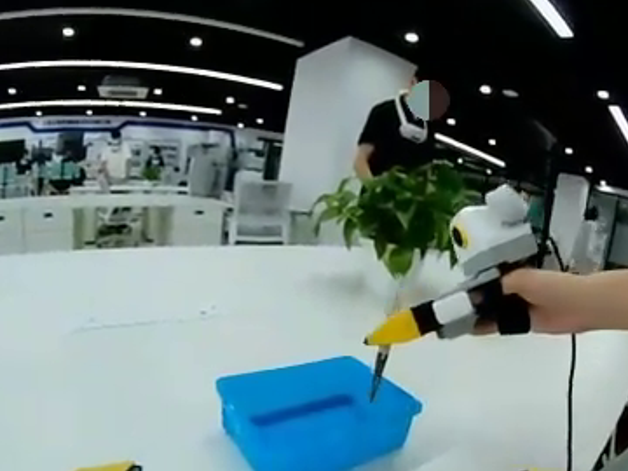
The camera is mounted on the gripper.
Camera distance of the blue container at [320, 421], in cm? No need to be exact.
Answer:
~35 centimeters
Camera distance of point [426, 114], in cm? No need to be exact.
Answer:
~165 centimeters
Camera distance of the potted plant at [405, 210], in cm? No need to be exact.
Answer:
~75 centimeters
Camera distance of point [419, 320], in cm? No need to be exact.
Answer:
~30 centimeters
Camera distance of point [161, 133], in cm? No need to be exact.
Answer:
~513 centimeters
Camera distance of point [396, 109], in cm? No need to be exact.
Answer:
~174 centimeters
